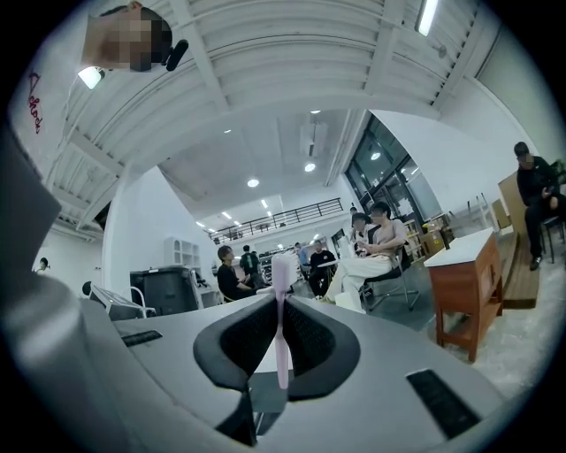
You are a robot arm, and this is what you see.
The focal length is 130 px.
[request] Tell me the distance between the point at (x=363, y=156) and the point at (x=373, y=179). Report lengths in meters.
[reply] 1.02 metres.
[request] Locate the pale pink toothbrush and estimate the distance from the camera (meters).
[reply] (x=281, y=330), 0.09 metres
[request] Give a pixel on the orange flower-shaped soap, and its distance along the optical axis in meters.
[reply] No orange flower-shaped soap in view.
